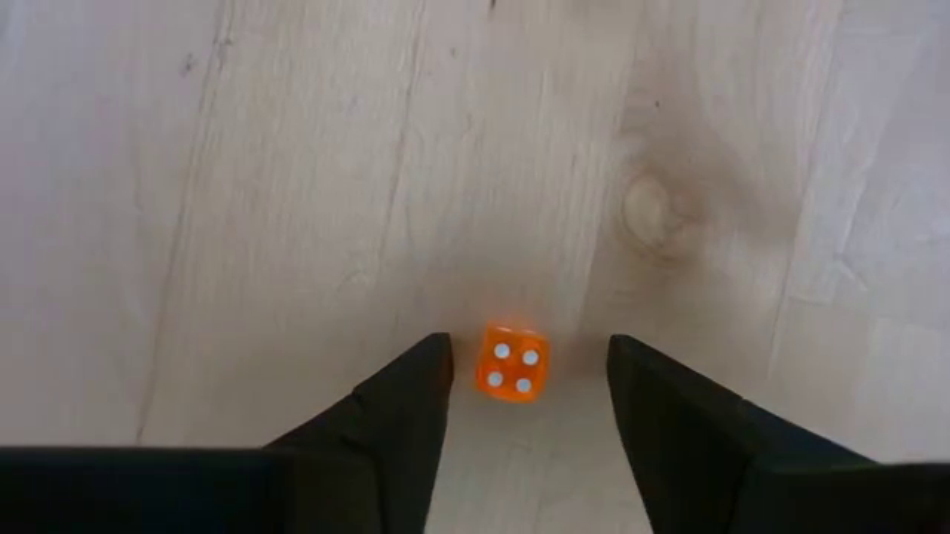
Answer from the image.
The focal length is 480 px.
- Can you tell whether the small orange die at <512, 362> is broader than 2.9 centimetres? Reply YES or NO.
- NO
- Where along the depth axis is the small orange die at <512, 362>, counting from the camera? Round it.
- Looks like 11 centimetres.
